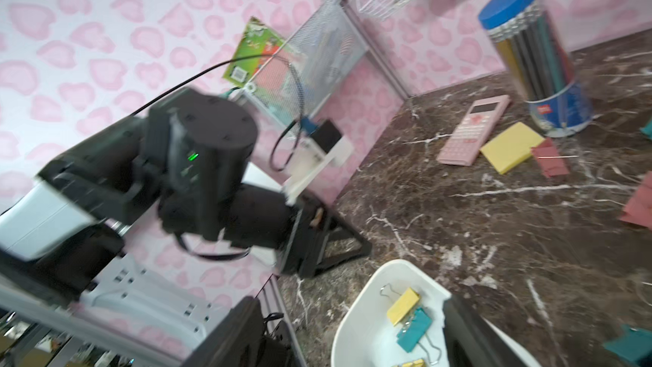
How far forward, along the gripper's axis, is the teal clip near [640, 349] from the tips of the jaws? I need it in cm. 4.4
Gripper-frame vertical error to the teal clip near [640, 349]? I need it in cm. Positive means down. 9.9
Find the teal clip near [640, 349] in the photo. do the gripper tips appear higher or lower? higher
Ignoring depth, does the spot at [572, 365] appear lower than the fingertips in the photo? yes
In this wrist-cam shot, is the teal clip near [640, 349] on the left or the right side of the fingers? right
